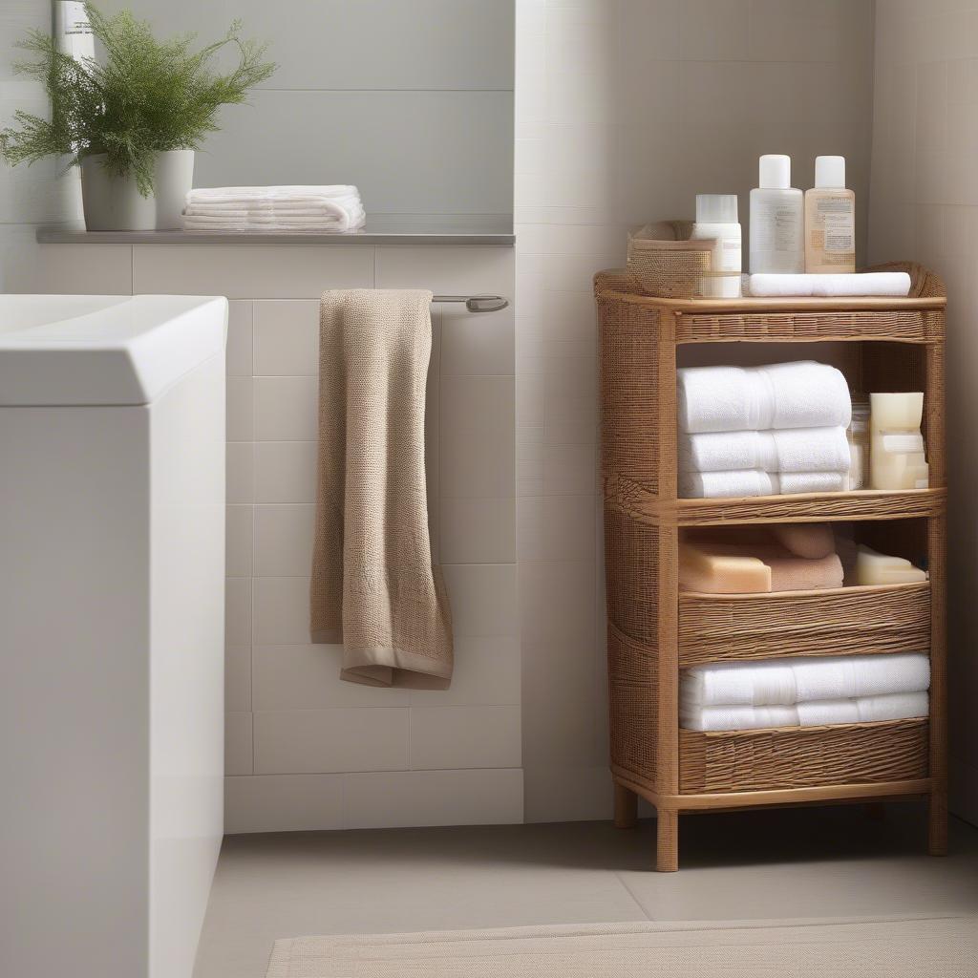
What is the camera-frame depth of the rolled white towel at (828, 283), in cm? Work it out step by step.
Edge pixels: (746, 283), (910, 283)
Real size across the view ≈ 22.8 cm
Size in the image = 910 - 746 = 164 px
Focal length ≈ 2450 px
Depth = focal length × real size / size in the image = 2450 × 22.8 / 164 = 340.6 cm
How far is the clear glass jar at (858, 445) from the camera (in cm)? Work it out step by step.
Edge pixels: (859, 401), (856, 489)
Real size across the view ≈ 12.5 cm
Size in the image = √((859 - 856)² + (489 - 401)²) = 88 px
Depth = focal length × real size / size in the image = 2450 × 12.5 / 88 = 348.0 cm
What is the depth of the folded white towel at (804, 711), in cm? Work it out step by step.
Edge pixels: (679, 721), (928, 706)
Real size across the view ≈ 34.9 cm
Size in the image = √((928 - 679)² + (721 - 706)²) = 249 px
Depth = focal length × real size / size in the image = 2450 × 34.9 / 249 = 343.4 cm
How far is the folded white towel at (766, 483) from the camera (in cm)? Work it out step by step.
Edge pixels: (680, 485), (852, 484)
Real size across the view ≈ 23.7 cm
Size in the image = √((852 - 680)² + (485 - 484)²) = 172 px
Depth = focal length × real size / size in the image = 2450 × 23.7 / 172 = 337.6 cm
